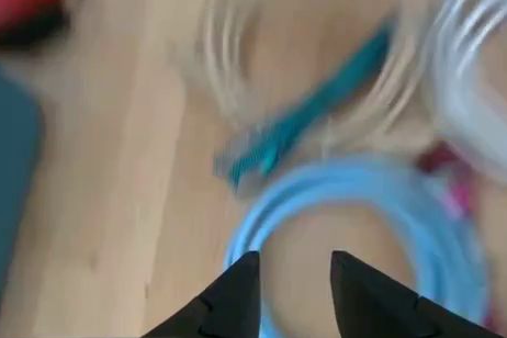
Operator: how far till the fingertips are even with the light blue coil at (346,220)
A: 18.3 cm B: 7.5 cm C: 11.7 cm D: 28.7 cm
Robot: C
Operator: Which way to the light blue coil at (346,220) from the tool tip, left or right?
A: right B: left
Robot: A
